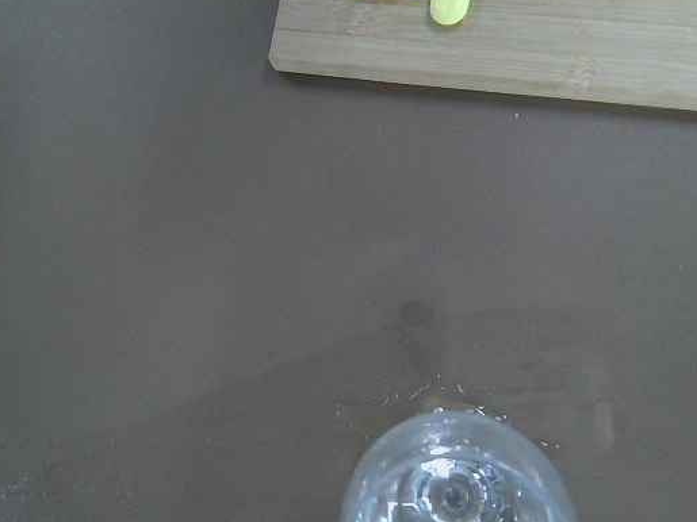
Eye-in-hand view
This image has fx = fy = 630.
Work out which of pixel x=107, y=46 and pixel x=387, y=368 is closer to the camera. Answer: pixel x=387, y=368
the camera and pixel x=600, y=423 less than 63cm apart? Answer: Yes.
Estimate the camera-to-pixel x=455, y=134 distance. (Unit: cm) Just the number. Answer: 38.1
